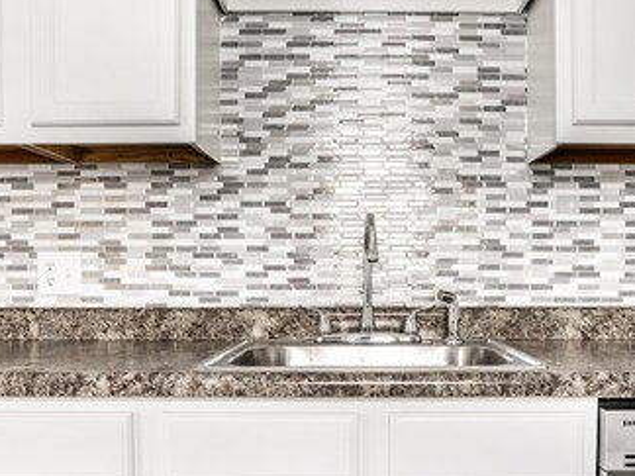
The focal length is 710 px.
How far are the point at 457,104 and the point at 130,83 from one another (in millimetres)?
877

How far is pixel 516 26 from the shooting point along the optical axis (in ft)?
6.41

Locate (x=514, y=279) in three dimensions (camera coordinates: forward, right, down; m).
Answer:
(1.95, 0.55, 0.11)

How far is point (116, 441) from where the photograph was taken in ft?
4.55

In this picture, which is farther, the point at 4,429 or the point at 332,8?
the point at 332,8

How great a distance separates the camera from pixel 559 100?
1652 mm

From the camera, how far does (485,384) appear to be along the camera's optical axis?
1354mm

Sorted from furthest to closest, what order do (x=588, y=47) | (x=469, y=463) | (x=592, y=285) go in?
(x=592, y=285), (x=588, y=47), (x=469, y=463)

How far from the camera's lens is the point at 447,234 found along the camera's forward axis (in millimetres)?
1962

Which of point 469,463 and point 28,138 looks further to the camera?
point 28,138

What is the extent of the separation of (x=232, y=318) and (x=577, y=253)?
3.18ft

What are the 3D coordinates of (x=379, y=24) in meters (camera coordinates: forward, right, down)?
(1.97, 0.17, -0.59)

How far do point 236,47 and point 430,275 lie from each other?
0.83 metres

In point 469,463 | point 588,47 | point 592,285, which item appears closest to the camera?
point 469,463

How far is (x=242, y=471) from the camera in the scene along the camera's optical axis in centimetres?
137

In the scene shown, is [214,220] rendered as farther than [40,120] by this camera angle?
Yes

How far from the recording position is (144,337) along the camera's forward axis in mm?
1954

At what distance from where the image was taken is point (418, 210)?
197 cm

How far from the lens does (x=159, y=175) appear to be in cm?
199

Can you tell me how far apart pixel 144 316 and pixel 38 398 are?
57cm

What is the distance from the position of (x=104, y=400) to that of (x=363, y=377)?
508mm

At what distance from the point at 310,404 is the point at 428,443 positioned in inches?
9.4

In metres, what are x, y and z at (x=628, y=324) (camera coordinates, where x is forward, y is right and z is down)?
(1.91, 0.85, 0.24)
